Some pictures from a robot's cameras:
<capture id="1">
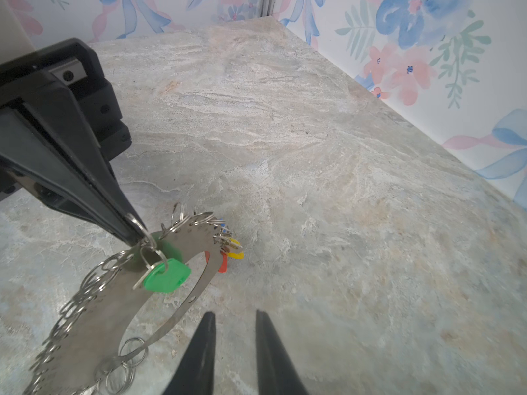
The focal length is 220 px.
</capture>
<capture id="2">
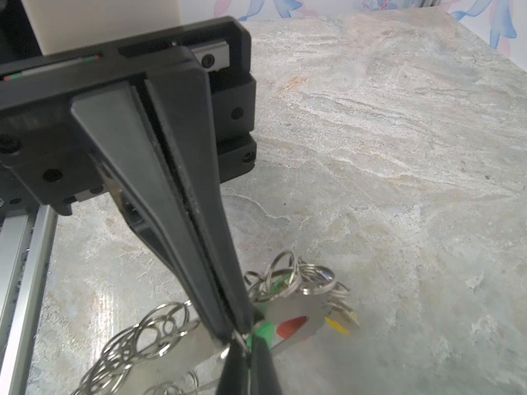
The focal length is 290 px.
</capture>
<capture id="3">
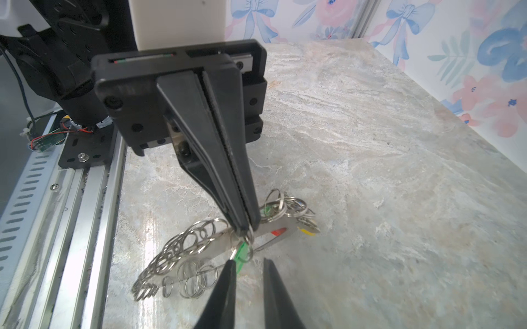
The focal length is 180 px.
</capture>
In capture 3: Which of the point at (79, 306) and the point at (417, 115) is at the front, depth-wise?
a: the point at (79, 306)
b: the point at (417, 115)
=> a
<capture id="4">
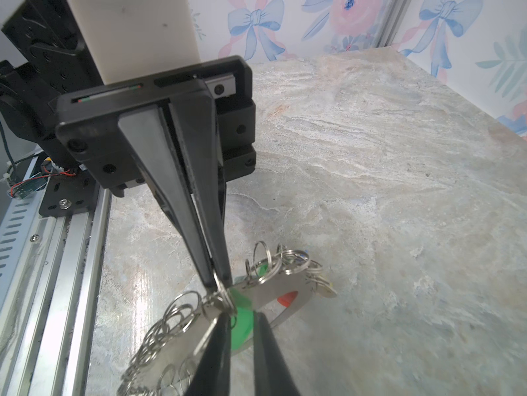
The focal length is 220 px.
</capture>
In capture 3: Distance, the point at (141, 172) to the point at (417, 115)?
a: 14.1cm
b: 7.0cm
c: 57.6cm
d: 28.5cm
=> c
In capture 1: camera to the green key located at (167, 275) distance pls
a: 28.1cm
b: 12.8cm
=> b
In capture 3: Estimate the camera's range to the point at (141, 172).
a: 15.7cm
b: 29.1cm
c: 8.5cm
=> b
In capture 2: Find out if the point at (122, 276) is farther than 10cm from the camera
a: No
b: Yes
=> b
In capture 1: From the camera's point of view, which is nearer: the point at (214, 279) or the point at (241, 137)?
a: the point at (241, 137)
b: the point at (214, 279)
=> b
